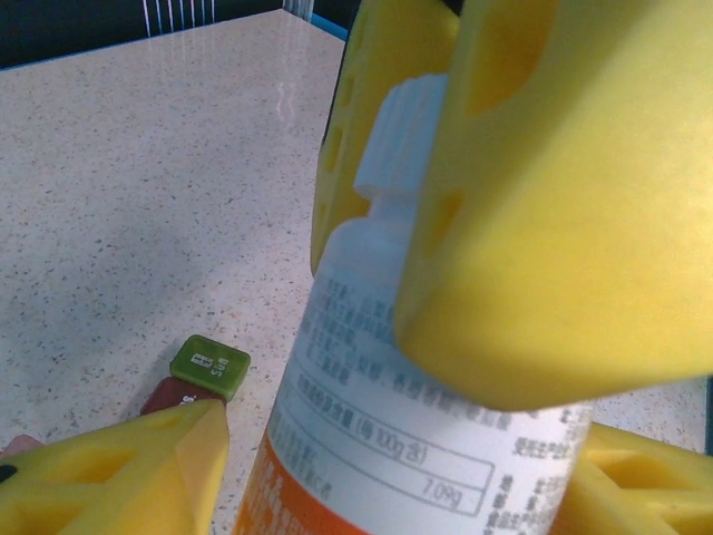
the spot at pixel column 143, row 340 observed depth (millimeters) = 278
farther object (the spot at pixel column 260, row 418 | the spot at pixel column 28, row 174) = spot at pixel column 28, row 174
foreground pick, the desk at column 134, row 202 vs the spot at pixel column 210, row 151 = desk at column 134, row 202
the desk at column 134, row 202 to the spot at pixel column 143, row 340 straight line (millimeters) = 134
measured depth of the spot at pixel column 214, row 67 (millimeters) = 531
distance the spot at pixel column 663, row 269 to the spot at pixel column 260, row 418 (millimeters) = 262
